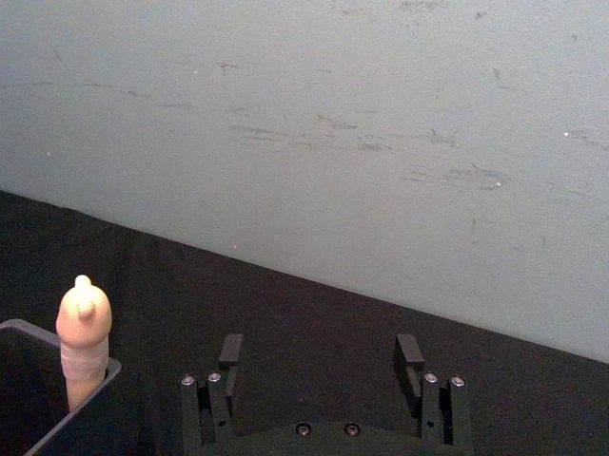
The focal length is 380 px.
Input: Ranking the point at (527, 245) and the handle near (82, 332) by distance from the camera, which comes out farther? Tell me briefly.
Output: The point at (527, 245), by depth.
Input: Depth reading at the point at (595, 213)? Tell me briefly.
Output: Around 31.4 cm.
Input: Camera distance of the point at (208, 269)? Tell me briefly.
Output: Depth: 42.4 cm.
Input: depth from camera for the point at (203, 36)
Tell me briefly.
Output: Depth: 36.8 cm.
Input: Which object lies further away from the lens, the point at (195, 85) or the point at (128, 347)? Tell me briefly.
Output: The point at (195, 85) is the more distant one.
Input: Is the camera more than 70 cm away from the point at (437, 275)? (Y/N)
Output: N
